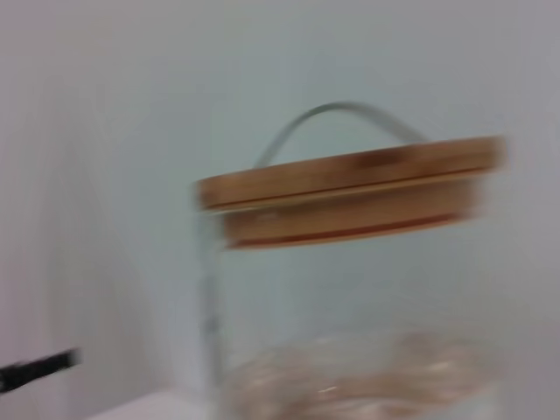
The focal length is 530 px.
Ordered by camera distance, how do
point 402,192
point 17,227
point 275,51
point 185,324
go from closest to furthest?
point 402,192, point 275,51, point 185,324, point 17,227

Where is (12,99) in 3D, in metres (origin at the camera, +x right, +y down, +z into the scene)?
(-0.558, -0.229, 1.092)

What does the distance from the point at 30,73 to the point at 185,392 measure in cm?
65.0

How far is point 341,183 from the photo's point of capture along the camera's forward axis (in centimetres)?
21.2

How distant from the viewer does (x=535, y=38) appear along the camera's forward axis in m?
0.363

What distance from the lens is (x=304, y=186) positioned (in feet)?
0.717

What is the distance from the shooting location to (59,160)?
3.491 ft

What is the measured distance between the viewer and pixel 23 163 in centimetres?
117.2

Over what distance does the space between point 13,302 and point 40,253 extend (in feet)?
0.873

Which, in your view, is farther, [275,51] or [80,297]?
[80,297]

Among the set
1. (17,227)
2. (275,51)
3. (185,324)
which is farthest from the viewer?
(17,227)

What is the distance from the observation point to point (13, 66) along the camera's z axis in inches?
40.37

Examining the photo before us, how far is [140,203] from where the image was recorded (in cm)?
93.1

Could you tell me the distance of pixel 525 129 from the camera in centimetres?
39.4

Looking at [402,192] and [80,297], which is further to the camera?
[80,297]

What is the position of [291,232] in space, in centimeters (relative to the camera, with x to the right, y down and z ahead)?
(0.3, 0.9, 23.8)

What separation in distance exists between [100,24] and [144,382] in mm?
643

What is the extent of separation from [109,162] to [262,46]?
457 millimetres

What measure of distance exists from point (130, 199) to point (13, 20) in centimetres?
39.1

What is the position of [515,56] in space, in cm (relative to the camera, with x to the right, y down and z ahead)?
(16.2, -10.9, 37.7)

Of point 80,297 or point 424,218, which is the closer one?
point 424,218

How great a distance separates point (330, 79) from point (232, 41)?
0.523ft

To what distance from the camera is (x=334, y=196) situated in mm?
219
